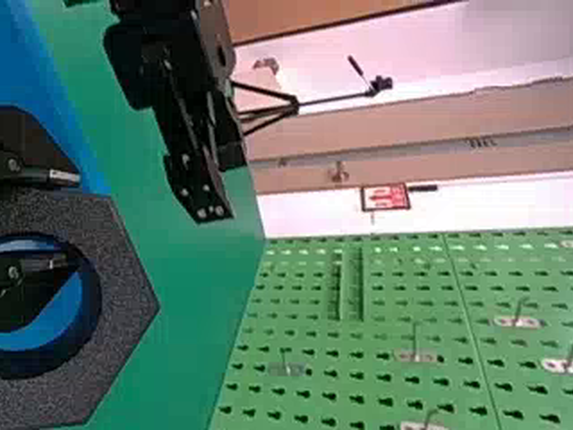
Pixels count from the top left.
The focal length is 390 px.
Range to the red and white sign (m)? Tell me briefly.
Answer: About 1.447 meters.
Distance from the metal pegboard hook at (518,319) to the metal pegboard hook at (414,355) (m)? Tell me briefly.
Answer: Straight line: 0.228 meters.
